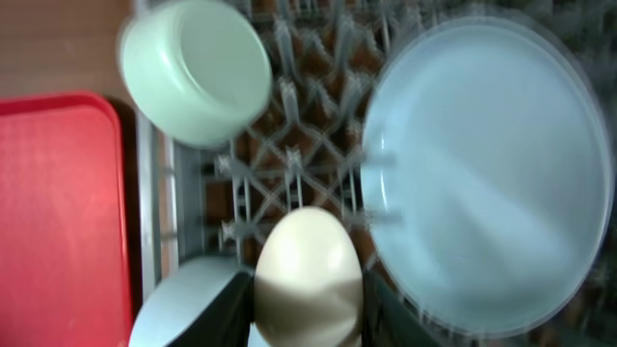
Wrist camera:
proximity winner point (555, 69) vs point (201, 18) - point (555, 69)
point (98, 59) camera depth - 34.8 cm
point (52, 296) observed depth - 31.4 cm
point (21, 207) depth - 32.6 cm
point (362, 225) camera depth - 30.7 cm
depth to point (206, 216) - 31.4 cm
